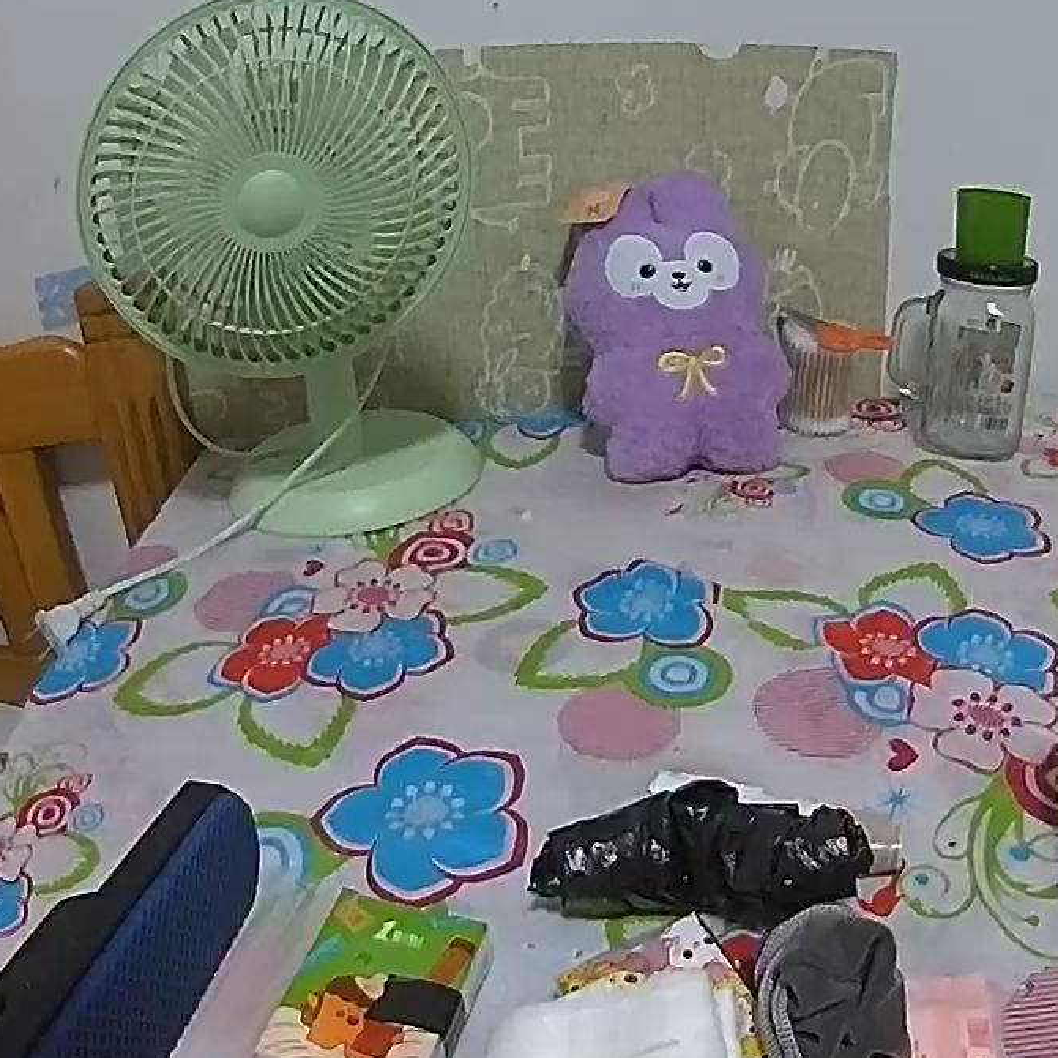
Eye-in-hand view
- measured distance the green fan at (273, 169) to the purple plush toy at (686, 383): 295 mm
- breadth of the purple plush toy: 118 mm
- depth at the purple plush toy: 626 mm
